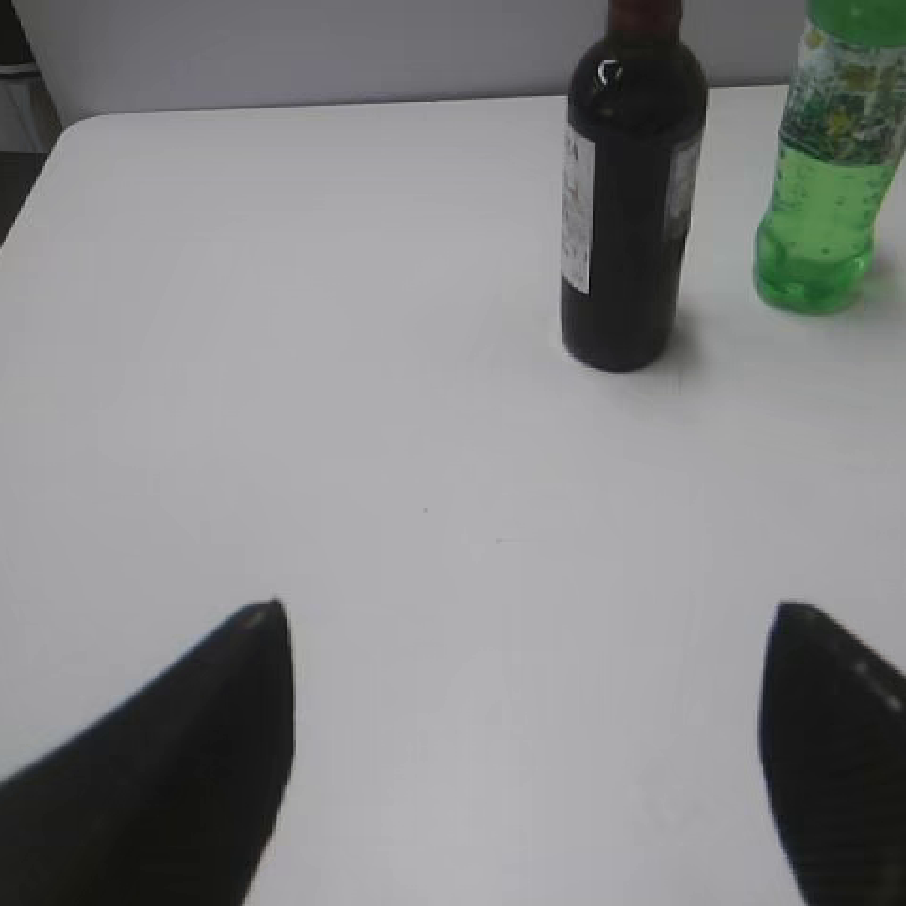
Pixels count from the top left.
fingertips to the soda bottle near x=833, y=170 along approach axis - 35.4 cm
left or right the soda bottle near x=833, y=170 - Right
